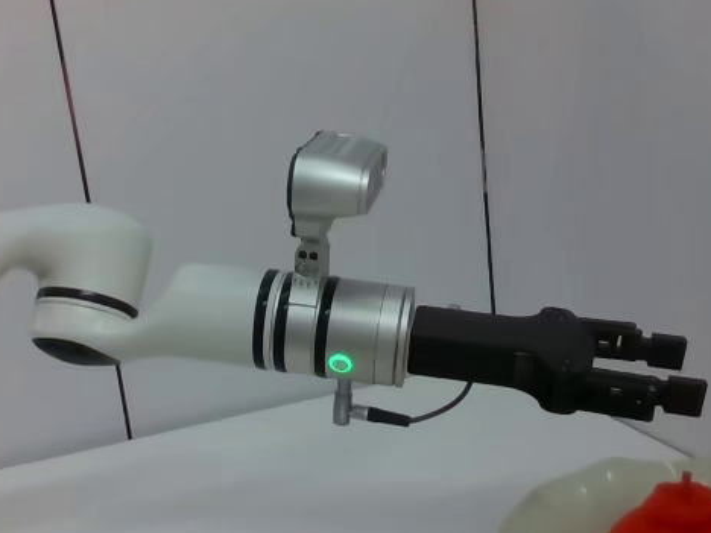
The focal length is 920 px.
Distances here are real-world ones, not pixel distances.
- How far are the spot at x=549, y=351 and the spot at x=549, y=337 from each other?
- 0.3 inches
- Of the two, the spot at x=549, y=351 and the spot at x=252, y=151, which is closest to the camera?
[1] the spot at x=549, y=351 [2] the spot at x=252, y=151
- 1
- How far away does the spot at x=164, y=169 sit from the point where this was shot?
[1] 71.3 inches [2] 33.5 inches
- 2
